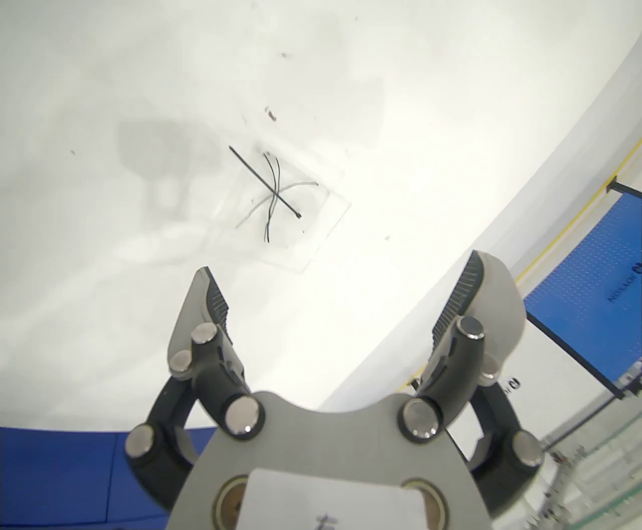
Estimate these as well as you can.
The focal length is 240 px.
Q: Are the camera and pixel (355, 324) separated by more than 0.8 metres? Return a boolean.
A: False
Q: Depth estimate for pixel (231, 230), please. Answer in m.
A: Around 0.233 metres
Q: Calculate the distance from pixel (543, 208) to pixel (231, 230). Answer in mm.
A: Around 2427 millimetres
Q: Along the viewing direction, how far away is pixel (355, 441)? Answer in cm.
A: Around 5.4 centimetres
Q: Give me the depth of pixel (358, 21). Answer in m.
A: Around 0.175 metres
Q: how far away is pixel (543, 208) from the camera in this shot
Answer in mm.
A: Around 1823 millimetres
